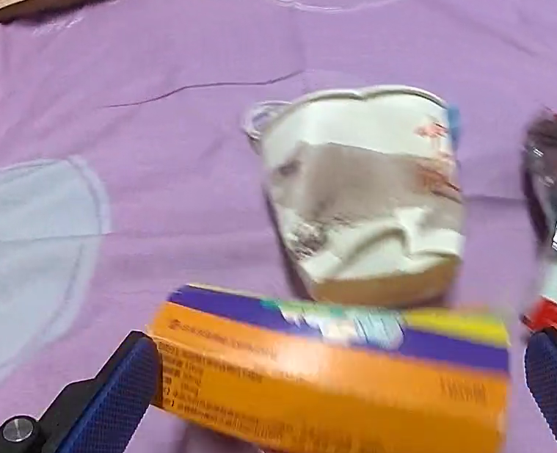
I wonder if the orange box at (x=335, y=391) is further away from the camera than the spot at pixel (x=97, y=139). If something is missing from the image, reply N/A. nope
Could you estimate how far the spot at pixel (x=159, y=40) is from the camera? Approximately 35.6 cm.
